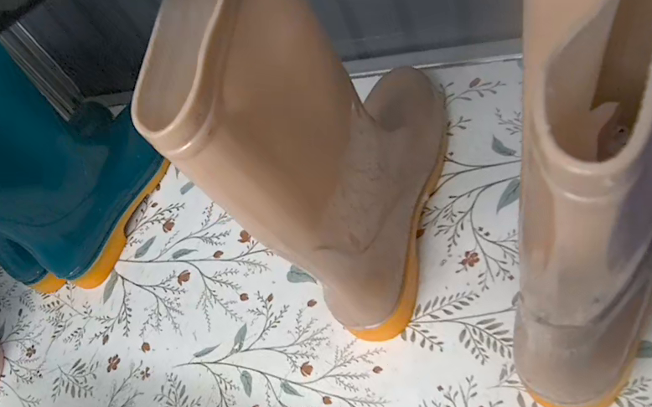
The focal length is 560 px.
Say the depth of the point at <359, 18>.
around 610 millimetres
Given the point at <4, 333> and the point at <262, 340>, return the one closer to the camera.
the point at <262, 340>
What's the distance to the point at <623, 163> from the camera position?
around 145 millimetres
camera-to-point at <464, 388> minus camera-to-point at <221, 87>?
around 148 millimetres
